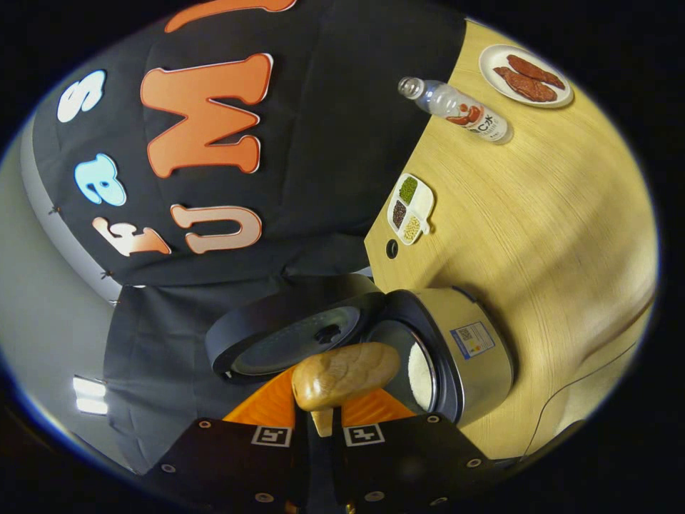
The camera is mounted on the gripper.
1. Determine whether point (293, 139) is located at a distance greater than 10 inches from the camera.
yep
2. Please tell me the depth of point (403, 206) as seen from the camera. Use inches.
22.6 inches
3. Estimate the camera's range to point (287, 315). Use inches.
7.5 inches
4. Farther one, point (347, 420) or point (326, 246)?
point (326, 246)
5. What is the depth value of point (352, 90)? Use inches.
15.1 inches
6. how far between point (352, 90) and point (347, 420)
Use inches.
23.4 inches
